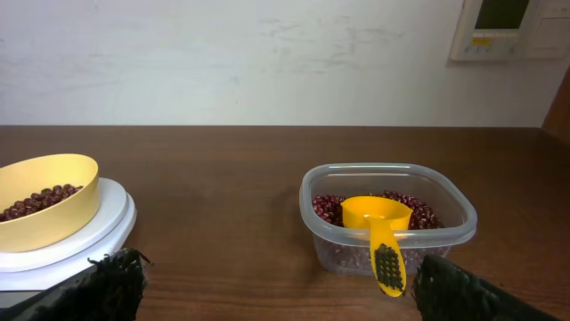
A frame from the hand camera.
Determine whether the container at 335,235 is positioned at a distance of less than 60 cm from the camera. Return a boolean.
true
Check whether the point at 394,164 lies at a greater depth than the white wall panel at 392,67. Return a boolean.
false
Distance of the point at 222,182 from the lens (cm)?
That's 43.8 cm.
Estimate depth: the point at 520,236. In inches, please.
It's about 13.4 in away.
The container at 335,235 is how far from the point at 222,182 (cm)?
My estimate is 23.7 cm.
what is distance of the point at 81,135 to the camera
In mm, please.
About 584 mm from the camera.
